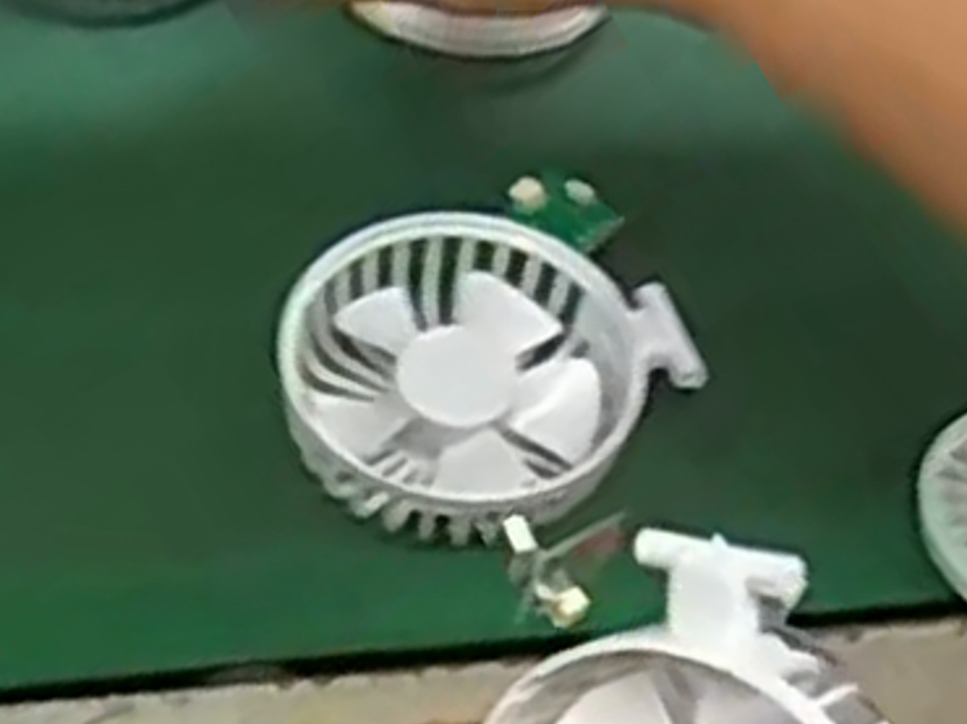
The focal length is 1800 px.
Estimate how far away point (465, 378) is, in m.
0.46
